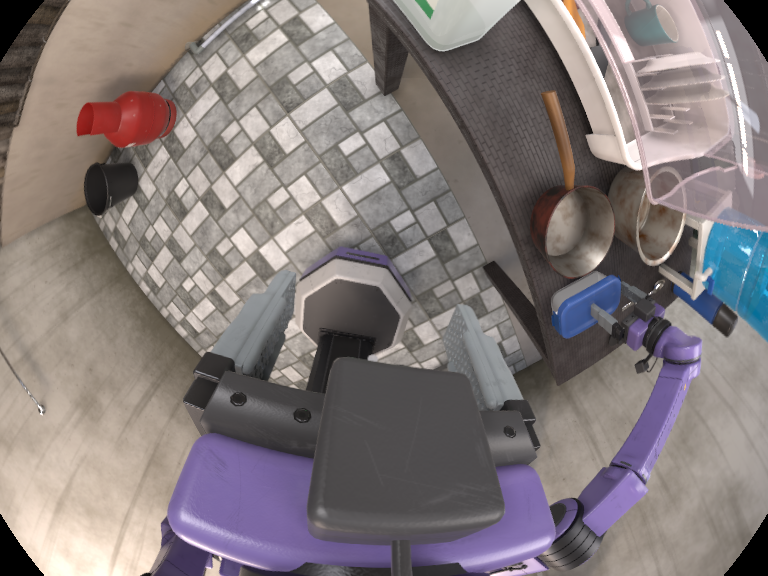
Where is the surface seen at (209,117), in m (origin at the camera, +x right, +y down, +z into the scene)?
(-0.798, -0.780, 0.869)

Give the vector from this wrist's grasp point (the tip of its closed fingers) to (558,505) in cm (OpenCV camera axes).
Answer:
(23.8, 27.7, 6.0)

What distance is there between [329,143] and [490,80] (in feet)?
2.691

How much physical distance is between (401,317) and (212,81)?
1391 millimetres

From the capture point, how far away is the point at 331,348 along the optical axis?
3.368 ft

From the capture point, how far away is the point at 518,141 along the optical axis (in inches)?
13.92

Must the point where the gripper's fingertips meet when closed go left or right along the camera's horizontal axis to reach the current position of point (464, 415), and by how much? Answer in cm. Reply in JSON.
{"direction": "right", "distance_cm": 2.1}

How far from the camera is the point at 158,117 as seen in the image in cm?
70.4

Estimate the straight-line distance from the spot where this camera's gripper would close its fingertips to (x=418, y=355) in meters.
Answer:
1.429

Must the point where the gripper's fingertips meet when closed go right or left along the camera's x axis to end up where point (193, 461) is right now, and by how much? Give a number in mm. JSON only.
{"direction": "left", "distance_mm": 36}

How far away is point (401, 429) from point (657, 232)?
695 mm

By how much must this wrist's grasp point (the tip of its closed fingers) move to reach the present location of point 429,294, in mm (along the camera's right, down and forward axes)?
(232, 20, 1165)

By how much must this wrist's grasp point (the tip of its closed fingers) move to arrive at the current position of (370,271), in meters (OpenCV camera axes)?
(-0.046, -0.075, 0.872)

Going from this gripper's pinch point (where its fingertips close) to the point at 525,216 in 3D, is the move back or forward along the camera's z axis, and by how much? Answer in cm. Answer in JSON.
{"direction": "forward", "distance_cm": 25.8}

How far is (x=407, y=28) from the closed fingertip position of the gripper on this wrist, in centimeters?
42.0

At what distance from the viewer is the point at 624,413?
925 millimetres

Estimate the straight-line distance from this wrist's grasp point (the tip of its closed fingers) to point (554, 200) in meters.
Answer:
0.358

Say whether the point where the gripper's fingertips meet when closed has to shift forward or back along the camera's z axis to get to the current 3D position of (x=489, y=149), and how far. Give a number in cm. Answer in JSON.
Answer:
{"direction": "forward", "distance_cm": 20.6}

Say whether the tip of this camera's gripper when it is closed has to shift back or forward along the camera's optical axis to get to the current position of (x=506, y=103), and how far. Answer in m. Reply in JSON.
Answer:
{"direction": "forward", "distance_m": 0.166}

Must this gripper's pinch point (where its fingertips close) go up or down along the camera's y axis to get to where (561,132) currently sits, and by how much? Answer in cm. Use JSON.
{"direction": "up", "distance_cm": 21.9}
